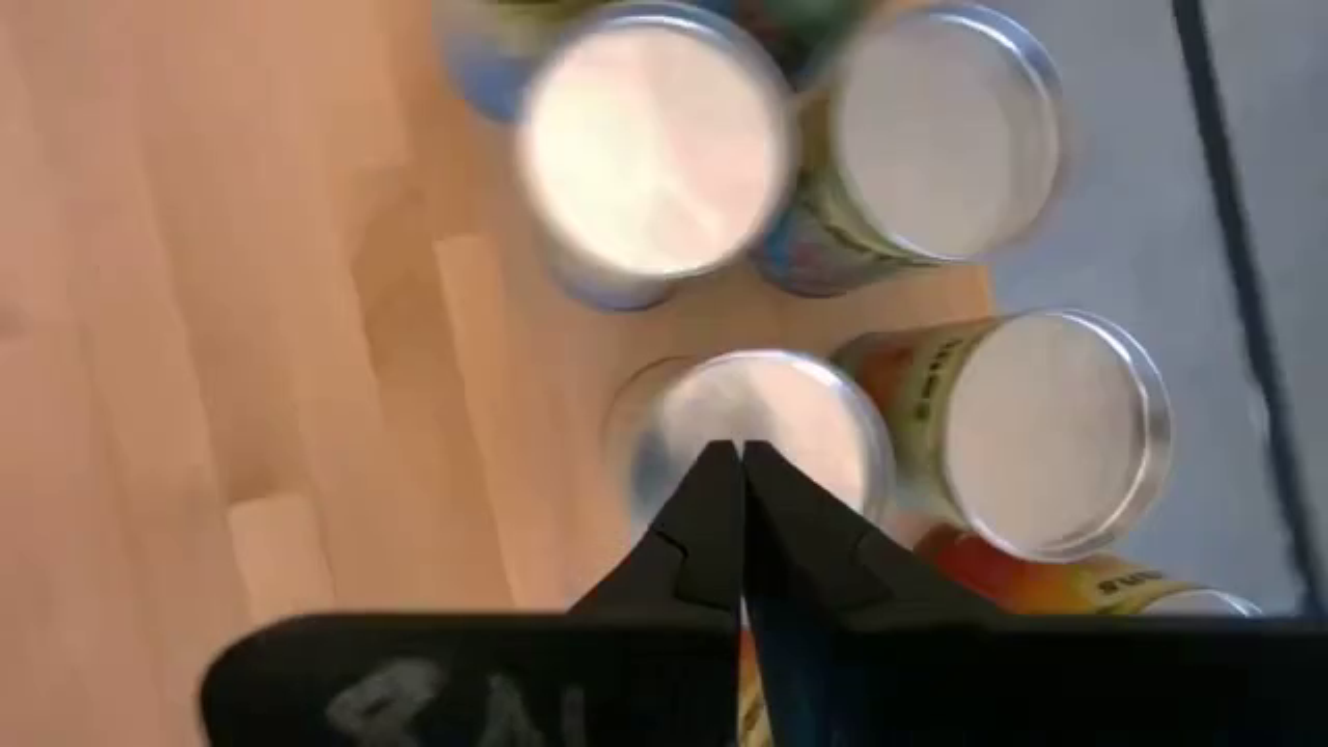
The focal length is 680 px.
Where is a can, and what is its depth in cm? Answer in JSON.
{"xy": [656, 146], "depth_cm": 16.7}
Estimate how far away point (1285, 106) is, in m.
1.442
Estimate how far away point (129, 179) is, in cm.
36.6
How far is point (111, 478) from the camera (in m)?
0.364
